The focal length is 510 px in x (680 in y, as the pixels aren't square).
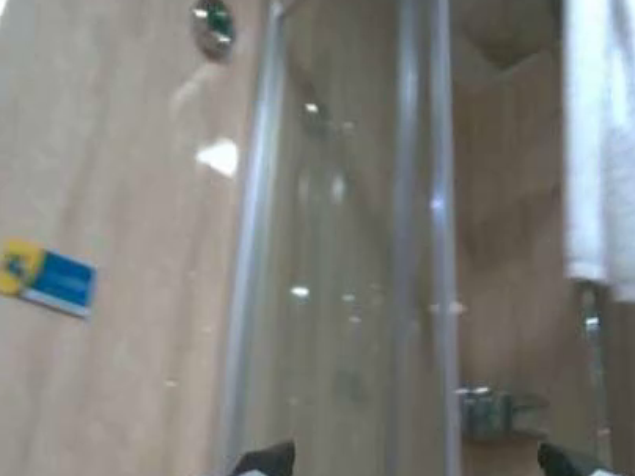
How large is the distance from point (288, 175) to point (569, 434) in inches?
35.67

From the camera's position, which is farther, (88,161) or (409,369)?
(88,161)

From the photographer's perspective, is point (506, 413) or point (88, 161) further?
point (506, 413)

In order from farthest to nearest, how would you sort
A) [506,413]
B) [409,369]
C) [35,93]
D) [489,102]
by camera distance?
1. [489,102]
2. [506,413]
3. [35,93]
4. [409,369]

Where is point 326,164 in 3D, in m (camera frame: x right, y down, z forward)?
(0.020, -0.107, 1.008)

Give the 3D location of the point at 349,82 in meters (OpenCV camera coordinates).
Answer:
(0.069, -0.234, 1.051)

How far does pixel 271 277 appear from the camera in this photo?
38.13 inches

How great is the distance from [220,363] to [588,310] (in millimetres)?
999

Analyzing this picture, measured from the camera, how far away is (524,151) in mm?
1643

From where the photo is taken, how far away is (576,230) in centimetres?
62.2

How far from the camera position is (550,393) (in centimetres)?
134.8

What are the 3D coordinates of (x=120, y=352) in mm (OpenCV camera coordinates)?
(-303, 135, 839)

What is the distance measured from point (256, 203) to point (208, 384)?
0.906ft

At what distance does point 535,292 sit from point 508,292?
92 millimetres

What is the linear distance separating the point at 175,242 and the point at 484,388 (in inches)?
39.81

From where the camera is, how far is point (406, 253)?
0.70 metres

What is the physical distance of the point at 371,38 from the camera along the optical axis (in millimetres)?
995

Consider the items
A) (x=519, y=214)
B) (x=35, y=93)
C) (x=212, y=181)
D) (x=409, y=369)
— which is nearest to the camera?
(x=409, y=369)

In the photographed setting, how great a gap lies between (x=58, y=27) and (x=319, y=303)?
0.52m

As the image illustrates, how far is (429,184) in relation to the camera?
28.68 inches

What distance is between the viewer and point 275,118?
1104 millimetres

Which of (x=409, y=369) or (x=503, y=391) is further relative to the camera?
(x=503, y=391)

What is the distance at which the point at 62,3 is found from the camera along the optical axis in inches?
35.46
